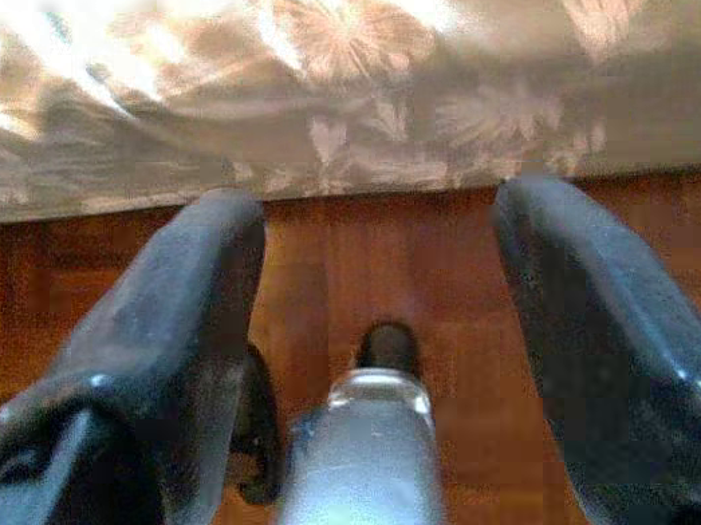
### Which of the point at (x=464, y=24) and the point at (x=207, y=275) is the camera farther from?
The point at (x=464, y=24)

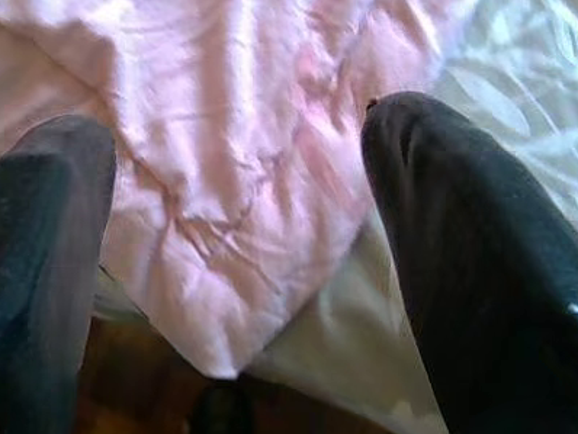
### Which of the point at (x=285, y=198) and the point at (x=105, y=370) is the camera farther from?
The point at (x=105, y=370)

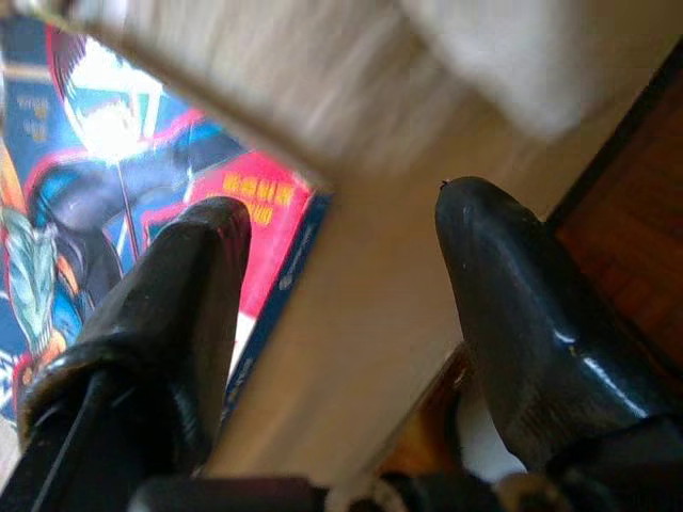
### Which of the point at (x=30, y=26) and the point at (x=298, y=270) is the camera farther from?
The point at (x=30, y=26)

